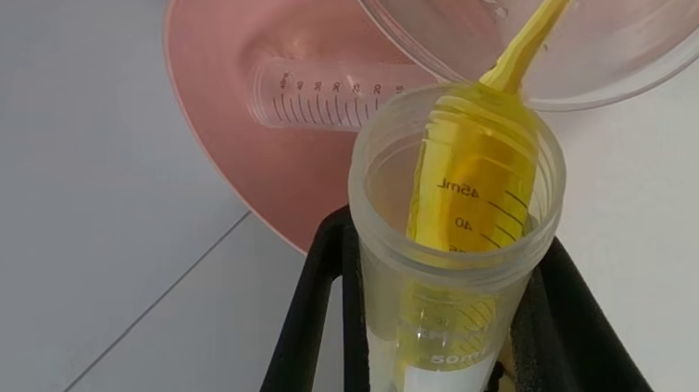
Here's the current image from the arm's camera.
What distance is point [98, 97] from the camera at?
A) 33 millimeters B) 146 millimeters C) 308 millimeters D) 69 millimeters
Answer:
C
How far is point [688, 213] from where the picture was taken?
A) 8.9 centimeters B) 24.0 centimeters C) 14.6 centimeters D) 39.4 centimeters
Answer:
B
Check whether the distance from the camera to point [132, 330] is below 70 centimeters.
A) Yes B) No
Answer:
A
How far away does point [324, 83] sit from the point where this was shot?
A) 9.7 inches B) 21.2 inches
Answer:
A
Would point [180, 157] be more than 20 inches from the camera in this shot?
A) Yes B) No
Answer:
B
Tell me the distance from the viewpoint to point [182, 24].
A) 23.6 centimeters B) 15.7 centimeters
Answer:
A
